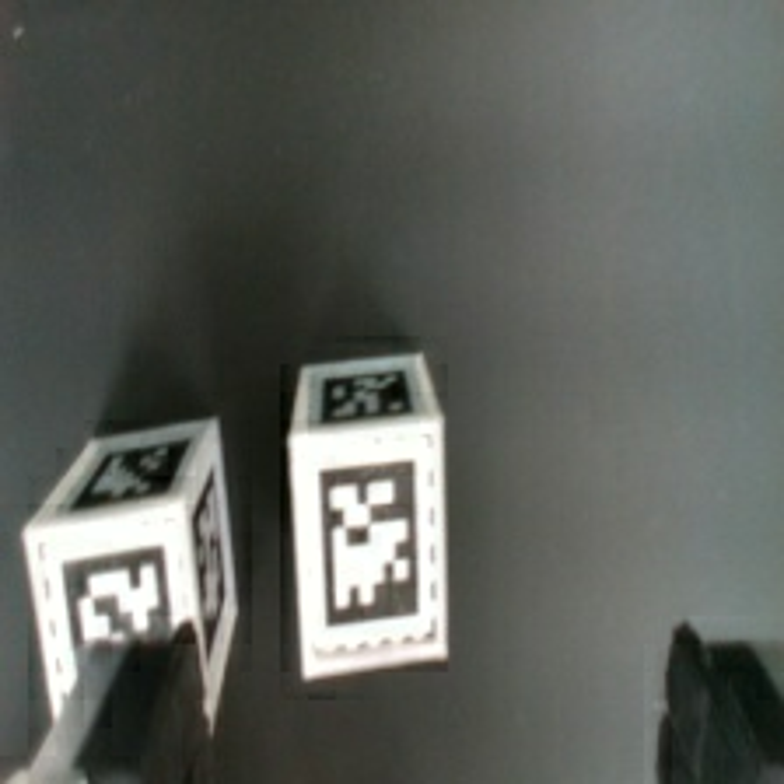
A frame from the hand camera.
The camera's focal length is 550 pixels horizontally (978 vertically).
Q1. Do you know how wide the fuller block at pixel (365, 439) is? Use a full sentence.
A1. The physical width of the fuller block at pixel (365, 439) comes out to 3 cm.

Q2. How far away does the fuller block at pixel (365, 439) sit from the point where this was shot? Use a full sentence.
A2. Along the camera's viewing axis, the fuller block at pixel (365, 439) is 11 cm out.

